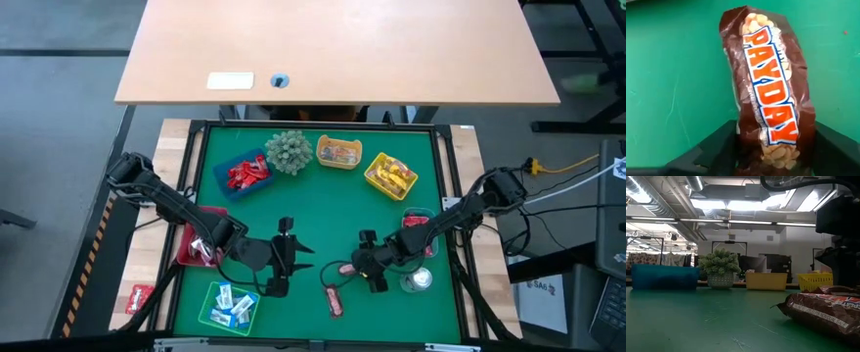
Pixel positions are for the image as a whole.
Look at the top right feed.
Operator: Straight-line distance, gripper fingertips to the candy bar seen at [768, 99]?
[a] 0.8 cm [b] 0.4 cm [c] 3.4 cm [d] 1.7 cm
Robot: c
